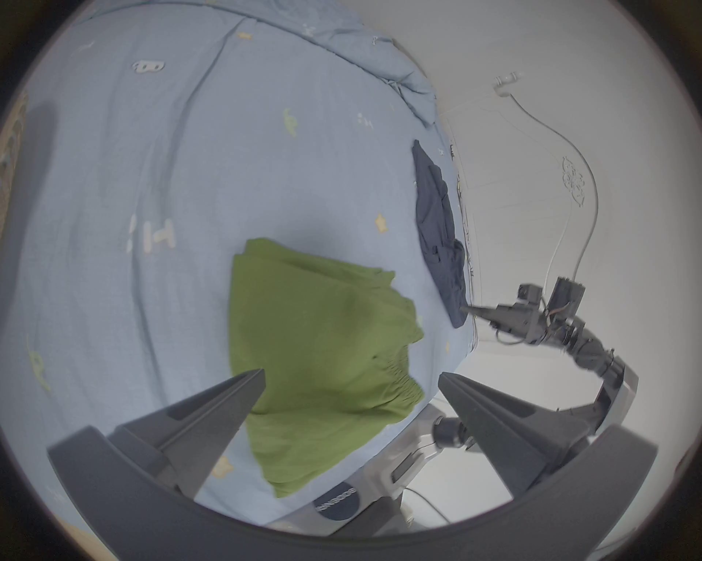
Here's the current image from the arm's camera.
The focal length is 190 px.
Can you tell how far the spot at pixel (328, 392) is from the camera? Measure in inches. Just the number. 7.9
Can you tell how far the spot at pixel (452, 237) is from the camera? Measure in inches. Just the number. 21.9
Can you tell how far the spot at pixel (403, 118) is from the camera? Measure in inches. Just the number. 18.7
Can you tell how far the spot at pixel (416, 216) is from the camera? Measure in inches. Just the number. 17.6
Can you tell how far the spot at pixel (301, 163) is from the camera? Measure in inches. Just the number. 9.0
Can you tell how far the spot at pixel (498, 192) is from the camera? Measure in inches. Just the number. 26.7
